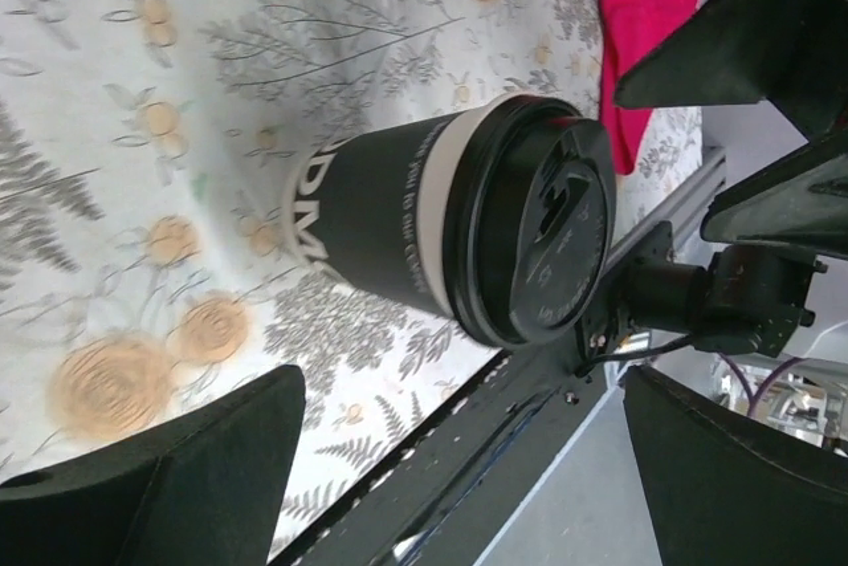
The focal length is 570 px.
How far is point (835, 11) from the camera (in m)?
0.222
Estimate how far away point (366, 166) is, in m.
0.206
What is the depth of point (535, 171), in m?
0.169
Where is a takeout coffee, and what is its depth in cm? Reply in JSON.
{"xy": [445, 210], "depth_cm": 17.3}
